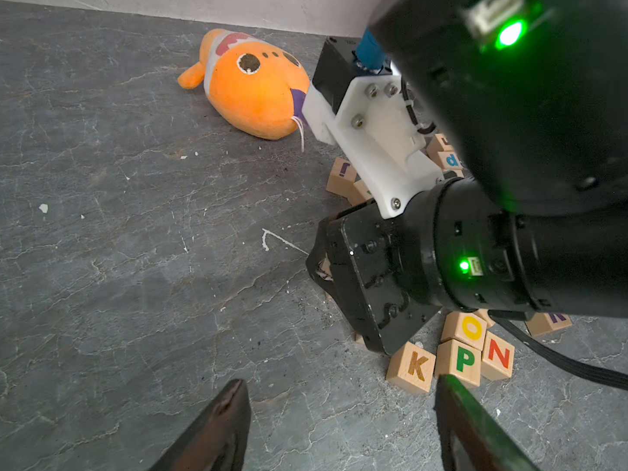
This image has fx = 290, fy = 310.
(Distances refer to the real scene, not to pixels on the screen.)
how far pixel 208,426 from pixel 452,395 -> 0.065 meters.
Distance of pixel 257,163 relative to pixel 363,59? -> 0.235 meters.
Tell me whether pixel 574,163 is closer to the camera than pixel 32,325. -> Yep.
How much distance lies between pixel 32,325 and pixel 382,327, point to point? -> 0.280 meters.
Could you estimate how far pixel 257,163 is from the camera? -> 0.359 meters.
please estimate depth for pixel 382,327 -> 0.134 meters.
What's the distance to pixel 452,395 from the camera position? -> 0.077 meters.
